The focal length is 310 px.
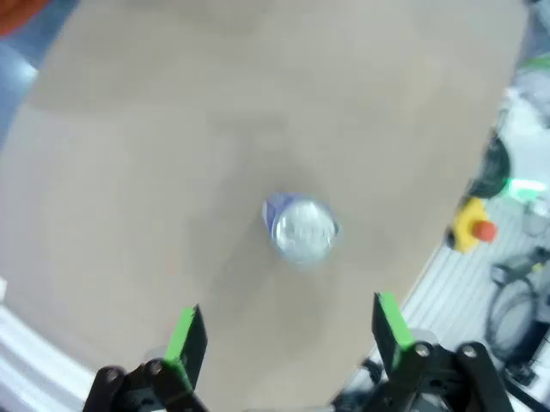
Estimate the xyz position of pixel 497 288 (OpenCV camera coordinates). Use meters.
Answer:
(0.501, 0.175, 0.567)

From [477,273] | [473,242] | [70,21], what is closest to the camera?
[70,21]

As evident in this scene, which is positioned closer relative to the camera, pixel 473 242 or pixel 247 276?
pixel 247 276

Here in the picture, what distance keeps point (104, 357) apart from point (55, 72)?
38.9 centimetres

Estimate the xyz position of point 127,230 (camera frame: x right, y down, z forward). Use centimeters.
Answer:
(-17.5, 2.3, 34.1)

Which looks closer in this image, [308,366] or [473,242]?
[308,366]

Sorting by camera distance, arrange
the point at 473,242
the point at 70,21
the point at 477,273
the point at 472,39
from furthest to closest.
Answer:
the point at 477,273 > the point at 473,242 > the point at 472,39 > the point at 70,21

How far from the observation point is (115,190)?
33.3 cm

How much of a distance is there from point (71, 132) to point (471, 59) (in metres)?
0.554

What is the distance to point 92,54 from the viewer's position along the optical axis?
1.006ft

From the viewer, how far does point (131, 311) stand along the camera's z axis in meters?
0.353

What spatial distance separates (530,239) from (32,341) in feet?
3.298

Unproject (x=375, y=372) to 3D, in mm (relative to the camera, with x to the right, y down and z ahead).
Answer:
(201, 324, 547)

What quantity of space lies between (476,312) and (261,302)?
0.516 metres

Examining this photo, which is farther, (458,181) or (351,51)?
(458,181)

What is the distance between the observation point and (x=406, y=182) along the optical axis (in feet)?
1.215

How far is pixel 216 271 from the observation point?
359 millimetres

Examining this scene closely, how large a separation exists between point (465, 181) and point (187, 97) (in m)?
0.378

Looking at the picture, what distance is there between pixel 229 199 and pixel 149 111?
0.139 m

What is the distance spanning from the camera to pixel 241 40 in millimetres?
325

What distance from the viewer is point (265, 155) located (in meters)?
0.347

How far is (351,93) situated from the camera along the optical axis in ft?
1.140

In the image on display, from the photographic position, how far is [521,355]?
1.951ft
